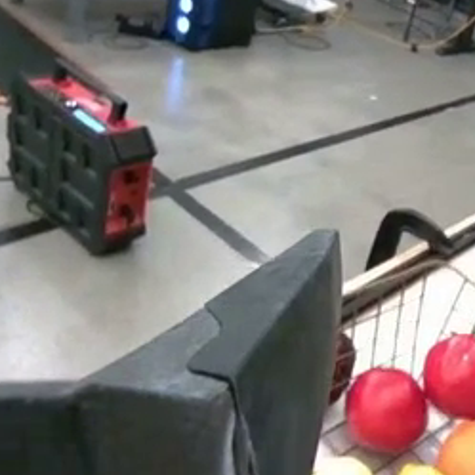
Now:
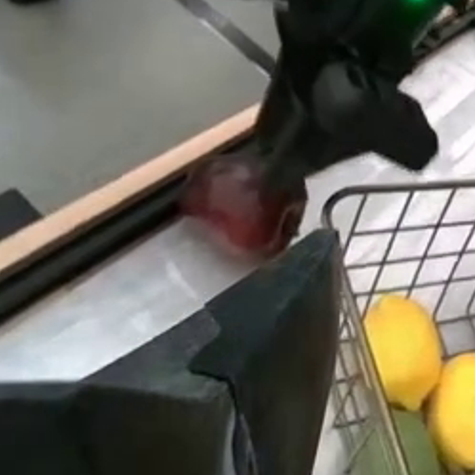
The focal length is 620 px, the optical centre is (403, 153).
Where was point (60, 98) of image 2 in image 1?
[127, 337]
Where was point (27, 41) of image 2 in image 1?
[103, 287]
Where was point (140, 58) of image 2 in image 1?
[198, 298]
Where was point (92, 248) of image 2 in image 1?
hidden
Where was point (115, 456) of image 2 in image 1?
on the gripper
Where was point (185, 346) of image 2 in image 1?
on the gripper
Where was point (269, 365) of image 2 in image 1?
on the gripper
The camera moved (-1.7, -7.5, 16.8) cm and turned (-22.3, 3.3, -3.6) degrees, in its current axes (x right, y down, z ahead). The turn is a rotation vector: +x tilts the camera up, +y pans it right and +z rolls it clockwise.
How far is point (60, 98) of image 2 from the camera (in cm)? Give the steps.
Match in image 1: (127, 337)
Lens distortion: small
Without the rotation = (127, 337) rotated by (22.3, -3.3, 3.6) degrees = (89, 73)
Disparity in x = 89 - 60 = 29 px
Pixels from centre = 89 - 403 = -314 px
Depth = (focal length × move right - pixels from centre × move ahead) / disparity = (620 × (-1.7) - (-314) × 16.8) / 29 = (-1054 - (-5275.2)) / 29 = 4221.2 / 29 = 145.6 cm
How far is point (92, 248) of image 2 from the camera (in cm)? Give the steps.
Match in image 1: hidden, so can't triangulate
Estimated depth ≈ 36.7 cm
